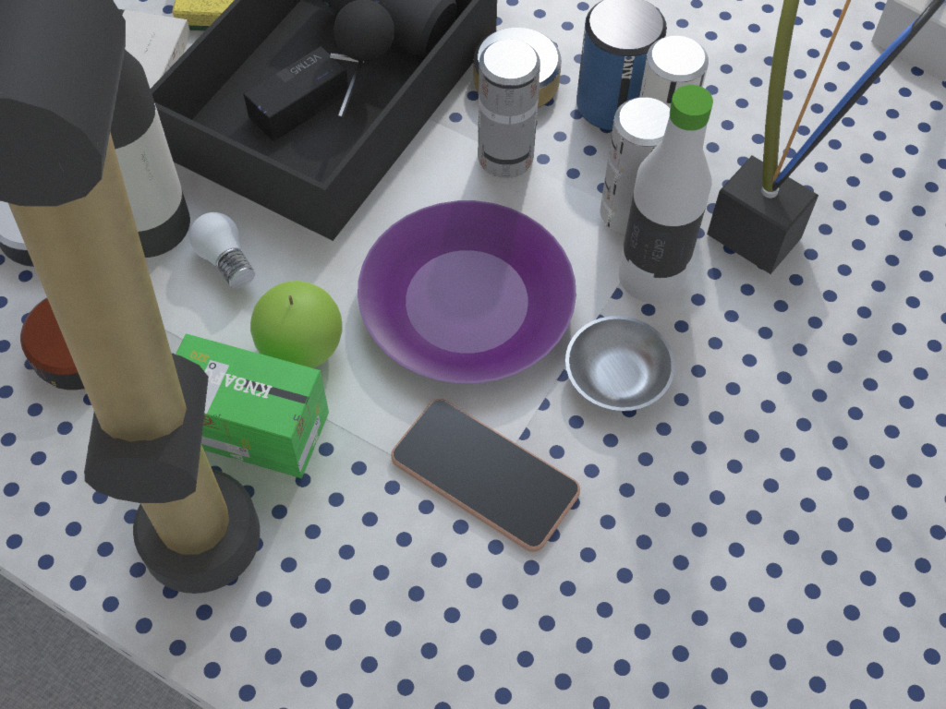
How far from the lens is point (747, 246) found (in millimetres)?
1113

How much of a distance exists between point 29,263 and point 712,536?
0.64m

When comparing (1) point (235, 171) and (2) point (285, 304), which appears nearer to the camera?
(2) point (285, 304)

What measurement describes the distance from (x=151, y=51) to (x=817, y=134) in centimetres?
64.1

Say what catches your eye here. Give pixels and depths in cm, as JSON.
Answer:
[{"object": "box", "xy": [259, 405], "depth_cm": 96.7}]

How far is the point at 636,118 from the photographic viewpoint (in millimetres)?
1037

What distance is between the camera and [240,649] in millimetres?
945

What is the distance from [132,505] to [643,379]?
1.424ft

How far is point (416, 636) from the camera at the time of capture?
3.121 feet

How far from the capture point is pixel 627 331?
1.07 m

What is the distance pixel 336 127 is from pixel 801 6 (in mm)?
499

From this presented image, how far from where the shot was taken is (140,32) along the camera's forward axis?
123.3 cm

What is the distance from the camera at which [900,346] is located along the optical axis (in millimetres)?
1084

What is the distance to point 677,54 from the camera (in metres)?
1.07

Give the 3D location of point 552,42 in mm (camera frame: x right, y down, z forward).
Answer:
(78, -305, 1219)

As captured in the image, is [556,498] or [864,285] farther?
[864,285]

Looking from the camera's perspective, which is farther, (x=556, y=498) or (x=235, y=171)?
(x=235, y=171)

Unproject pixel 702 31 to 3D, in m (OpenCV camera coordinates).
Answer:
(0.234, -0.329, 1.271)
